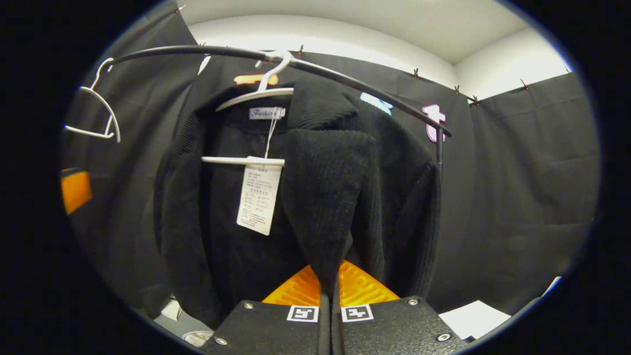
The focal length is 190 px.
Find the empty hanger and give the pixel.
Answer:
(97, 110)

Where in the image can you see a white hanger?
(256,93)

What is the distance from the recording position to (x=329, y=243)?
105 mm

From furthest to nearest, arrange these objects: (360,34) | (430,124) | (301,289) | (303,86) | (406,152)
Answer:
(360,34) → (430,124) → (303,86) → (406,152) → (301,289)

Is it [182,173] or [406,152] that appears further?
[182,173]

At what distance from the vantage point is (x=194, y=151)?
8.07 inches

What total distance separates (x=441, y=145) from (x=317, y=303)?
462 millimetres

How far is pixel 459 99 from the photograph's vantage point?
933mm

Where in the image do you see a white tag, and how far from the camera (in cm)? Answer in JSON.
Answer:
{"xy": [259, 198], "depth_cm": 21.5}

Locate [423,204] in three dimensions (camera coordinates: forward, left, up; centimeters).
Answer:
(13.3, -9.1, -2.7)

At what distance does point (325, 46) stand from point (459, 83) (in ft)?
6.509

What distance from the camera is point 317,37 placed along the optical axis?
1.369 m

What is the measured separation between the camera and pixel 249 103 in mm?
222

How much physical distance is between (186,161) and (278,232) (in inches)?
6.34

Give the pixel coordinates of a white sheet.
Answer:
(475,318)

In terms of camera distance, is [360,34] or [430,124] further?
[360,34]

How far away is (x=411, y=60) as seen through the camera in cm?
159.4

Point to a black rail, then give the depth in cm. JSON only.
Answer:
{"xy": [358, 83], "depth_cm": 27.6}

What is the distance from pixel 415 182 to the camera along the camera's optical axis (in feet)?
0.451

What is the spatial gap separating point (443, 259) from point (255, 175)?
127.6cm

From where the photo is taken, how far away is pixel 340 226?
10.4 centimetres

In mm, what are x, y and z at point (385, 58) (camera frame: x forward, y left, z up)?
(1576, -791, 1572)

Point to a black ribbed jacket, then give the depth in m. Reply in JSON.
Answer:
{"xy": [330, 190], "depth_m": 0.108}
